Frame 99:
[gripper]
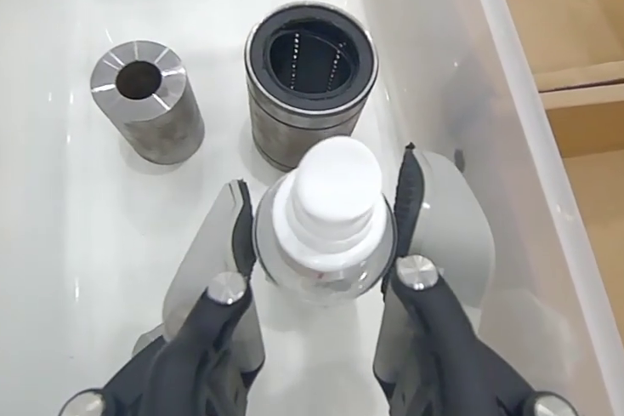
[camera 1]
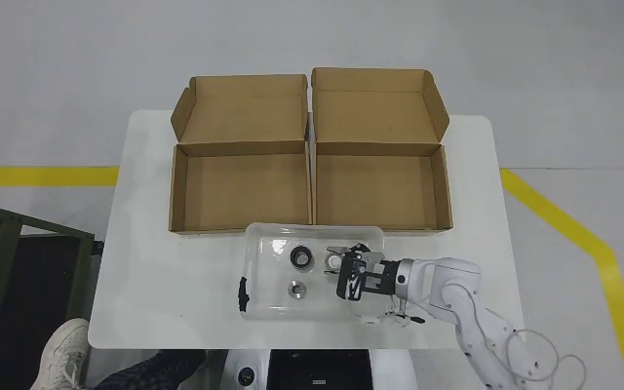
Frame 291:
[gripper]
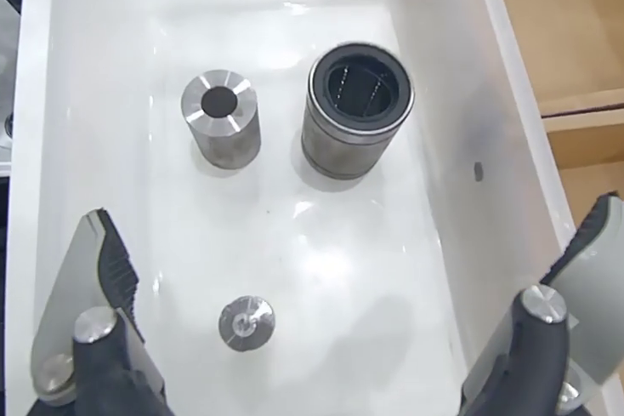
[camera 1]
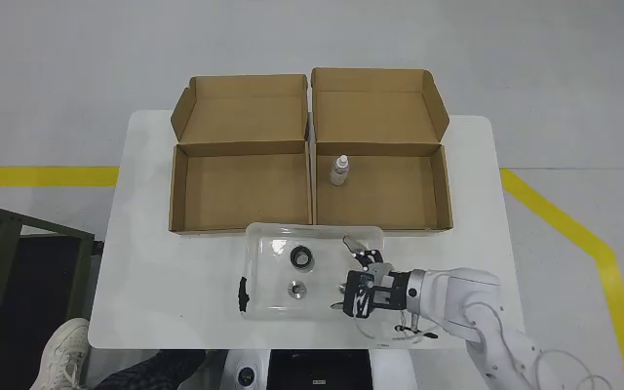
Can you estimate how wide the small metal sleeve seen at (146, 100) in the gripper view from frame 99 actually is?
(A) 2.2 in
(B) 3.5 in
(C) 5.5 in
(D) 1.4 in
(D)

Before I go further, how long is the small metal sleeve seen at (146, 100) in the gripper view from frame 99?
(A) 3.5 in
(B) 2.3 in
(B)

